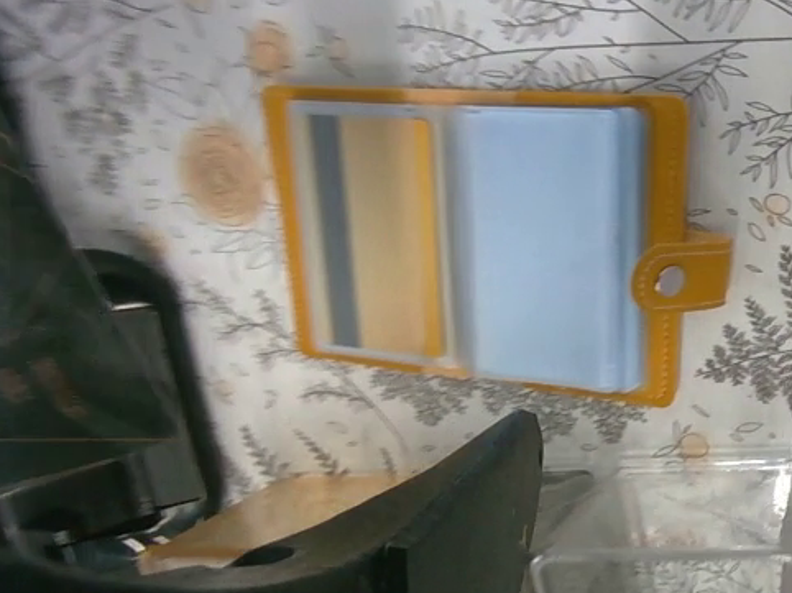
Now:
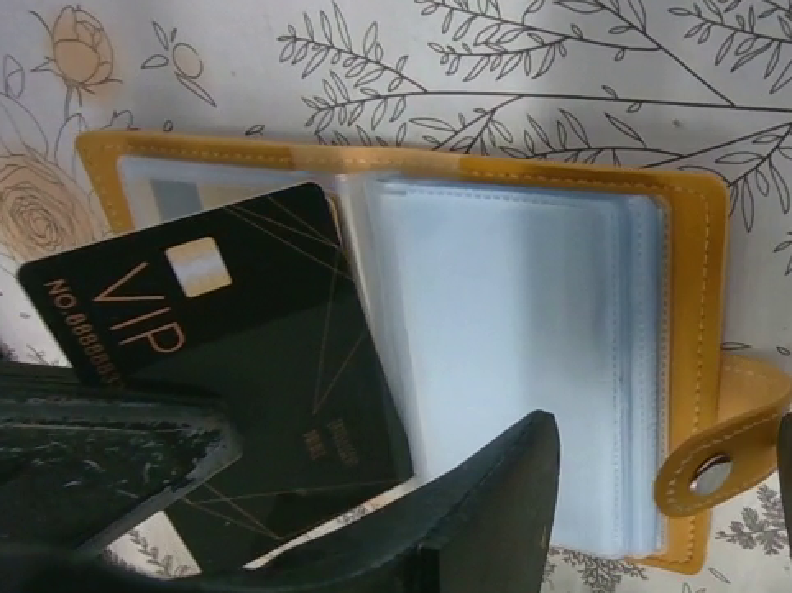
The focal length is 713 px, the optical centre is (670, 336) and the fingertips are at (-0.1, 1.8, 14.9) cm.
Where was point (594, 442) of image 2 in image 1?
[594, 286]
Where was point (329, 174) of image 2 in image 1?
[428, 107]
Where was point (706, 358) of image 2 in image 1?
[674, 226]
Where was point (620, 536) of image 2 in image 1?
[621, 370]
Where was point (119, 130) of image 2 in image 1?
[289, 85]
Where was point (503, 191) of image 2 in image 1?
[541, 108]
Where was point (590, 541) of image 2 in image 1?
[591, 377]
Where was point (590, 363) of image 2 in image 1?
[595, 231]
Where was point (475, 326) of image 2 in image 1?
[518, 211]
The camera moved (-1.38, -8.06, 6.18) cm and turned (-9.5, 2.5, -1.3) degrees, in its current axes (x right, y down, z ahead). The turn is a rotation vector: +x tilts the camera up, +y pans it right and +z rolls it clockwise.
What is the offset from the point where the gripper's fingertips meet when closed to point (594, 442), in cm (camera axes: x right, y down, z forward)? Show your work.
Same point in image 1: (594, 286)
Lens distortion: small
With the camera's turn undone = (594, 286) rotated by (9.5, -2.5, 1.3) degrees = (562, 162)
Disparity in y = 162 − 442 = -280 px
Pixels from centre = 162 − 336 = -174 px
Depth = (focal length × move down − pixels from centre × move ahead) ÷ disparity = (713 × (-8.06) − (-174) × 6.18) ÷ (-280) = (-5746.78 − (-1075.32)) ÷ (-280) = -4671.46 ÷ (-280) = 16.7 cm
Right of the camera = (x − centre x) × depth ÷ focal length = (594 − 670) × 16.7 ÷ 713 = -1.8 cm
Down from the camera = (y − centre y) × depth ÷ focal length = (442 − 336) × 16.7 ÷ 713 = 2.5 cm
Offset = (right, down, depth) − fingertips = (-1.8, 2.5, 16.7) − (-0.1, 1.8, 14.9) = (-1.7, 0.7, 1.8) cm
Would the fingertips close on that exact spot? maybe
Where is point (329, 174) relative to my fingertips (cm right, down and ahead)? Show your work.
Same point in image 1: (428, 107)
Lens distortion: small
With the camera's turn undone = (428, 107) rotated by (9.5, -2.5, 1.3) degrees = (381, -44)
Disparity in y = -44 − 174 = -218 px
Pixels from centre = -44 − 336 = -380 px
Depth = (focal length × move down − pixels from centre × move ahead) ÷ disparity = (713 × (-8.06) − (-380) × 6.18) ÷ (-218) = (-5746.78 − (-2348.4)) ÷ (-218) = -3398.38 ÷ (-218) = 15.6 cm
Right of the camera = (x − centre x) × depth ÷ focal length = (329 − 670) × 15.6 ÷ 713 = -7.5 cm
Down from the camera = (y − centre y) × depth ÷ focal length = (174 − 336) × 15.6 ÷ 713 = -3.5 cm
Offset = (right, down, depth) − fingertips = (-7.5, -3.5, 15.6) − (-0.1, 1.8, 14.9) = (-7.4, -5.3, 0.7) cm
Would the fingertips close on that exact spot? no
